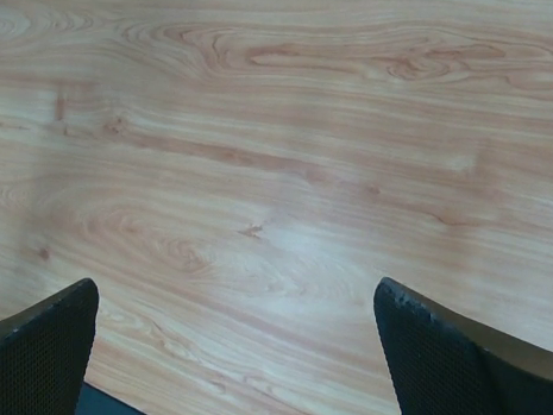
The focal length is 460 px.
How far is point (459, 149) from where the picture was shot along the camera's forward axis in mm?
357

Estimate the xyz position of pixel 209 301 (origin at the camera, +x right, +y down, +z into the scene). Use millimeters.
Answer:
(-62, 88, 424)

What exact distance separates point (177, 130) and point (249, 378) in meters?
0.245

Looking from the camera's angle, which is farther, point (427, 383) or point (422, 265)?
point (422, 265)

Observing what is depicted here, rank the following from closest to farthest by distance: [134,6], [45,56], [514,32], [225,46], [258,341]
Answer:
1. [514,32]
2. [258,341]
3. [225,46]
4. [134,6]
5. [45,56]

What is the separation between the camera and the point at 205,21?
450mm

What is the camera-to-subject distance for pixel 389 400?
0.359 metres

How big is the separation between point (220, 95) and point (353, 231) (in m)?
0.179

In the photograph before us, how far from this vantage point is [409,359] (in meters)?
0.122

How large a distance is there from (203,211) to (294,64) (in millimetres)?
155

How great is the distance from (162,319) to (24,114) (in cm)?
30.9

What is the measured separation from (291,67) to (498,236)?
0.217 metres

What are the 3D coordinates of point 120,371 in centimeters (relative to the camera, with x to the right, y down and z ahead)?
(-16.0, 16.9, 45.5)

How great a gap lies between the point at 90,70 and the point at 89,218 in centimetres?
16.5

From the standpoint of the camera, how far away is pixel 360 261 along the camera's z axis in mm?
376

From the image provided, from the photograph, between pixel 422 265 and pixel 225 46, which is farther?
pixel 225 46

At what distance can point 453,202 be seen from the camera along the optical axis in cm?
35.5

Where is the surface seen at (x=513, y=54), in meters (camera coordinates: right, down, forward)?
(0.171, -0.111, 0.349)

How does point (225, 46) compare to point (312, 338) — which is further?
point (225, 46)

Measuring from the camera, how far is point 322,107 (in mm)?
399

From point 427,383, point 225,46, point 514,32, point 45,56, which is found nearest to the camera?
point 427,383

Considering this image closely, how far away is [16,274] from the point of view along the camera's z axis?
0.522 m

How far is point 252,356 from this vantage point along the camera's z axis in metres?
0.404
